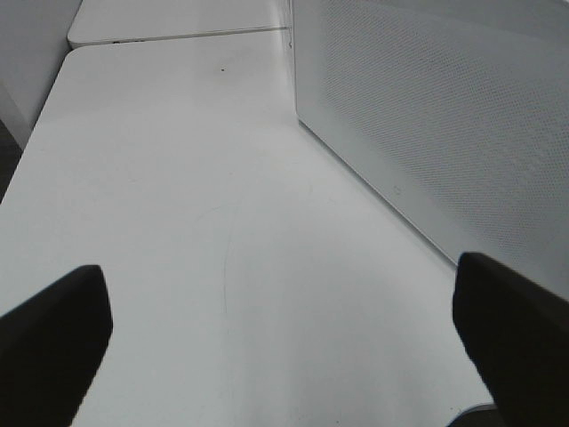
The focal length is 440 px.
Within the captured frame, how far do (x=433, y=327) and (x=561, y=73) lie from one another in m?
0.219

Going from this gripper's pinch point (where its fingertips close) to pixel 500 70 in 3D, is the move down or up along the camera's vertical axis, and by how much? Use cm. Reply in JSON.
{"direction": "up", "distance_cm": 10.8}

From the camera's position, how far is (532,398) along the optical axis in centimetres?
9.0

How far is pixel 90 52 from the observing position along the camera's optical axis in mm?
686

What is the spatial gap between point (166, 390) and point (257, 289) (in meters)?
0.109

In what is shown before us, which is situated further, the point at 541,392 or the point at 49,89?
the point at 49,89

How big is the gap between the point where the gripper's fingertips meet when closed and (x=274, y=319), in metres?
0.270

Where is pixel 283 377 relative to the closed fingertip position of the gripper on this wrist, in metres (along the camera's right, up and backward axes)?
(0.000, -0.113, -0.227)

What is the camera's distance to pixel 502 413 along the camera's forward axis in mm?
102

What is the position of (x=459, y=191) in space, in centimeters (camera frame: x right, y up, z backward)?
(14.0, 0.2, -35.0)

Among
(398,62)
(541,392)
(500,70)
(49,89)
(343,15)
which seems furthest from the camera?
(49,89)

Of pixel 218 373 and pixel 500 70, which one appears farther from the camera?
pixel 218 373

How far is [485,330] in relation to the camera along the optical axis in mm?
107

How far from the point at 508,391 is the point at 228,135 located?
47.1 cm

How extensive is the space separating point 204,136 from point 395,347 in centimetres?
32.7

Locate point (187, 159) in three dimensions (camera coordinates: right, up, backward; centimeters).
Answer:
(-11.3, 4.1, -51.8)

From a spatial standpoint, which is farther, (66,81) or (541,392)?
(66,81)

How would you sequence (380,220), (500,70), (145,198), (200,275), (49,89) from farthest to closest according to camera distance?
1. (49,89)
2. (145,198)
3. (380,220)
4. (200,275)
5. (500,70)

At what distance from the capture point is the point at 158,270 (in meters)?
0.419

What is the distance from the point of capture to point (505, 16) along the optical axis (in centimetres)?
25.4

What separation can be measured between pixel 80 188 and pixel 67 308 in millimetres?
437

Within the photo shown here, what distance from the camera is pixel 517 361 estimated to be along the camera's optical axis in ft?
0.311

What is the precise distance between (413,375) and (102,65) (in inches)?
23.28

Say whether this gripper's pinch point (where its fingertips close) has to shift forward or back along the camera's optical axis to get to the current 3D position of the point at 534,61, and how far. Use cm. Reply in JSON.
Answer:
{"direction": "forward", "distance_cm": 13.0}

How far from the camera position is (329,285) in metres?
0.398

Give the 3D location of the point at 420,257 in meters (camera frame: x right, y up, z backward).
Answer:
(0.129, -0.059, -0.412)

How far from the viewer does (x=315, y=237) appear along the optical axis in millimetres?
434
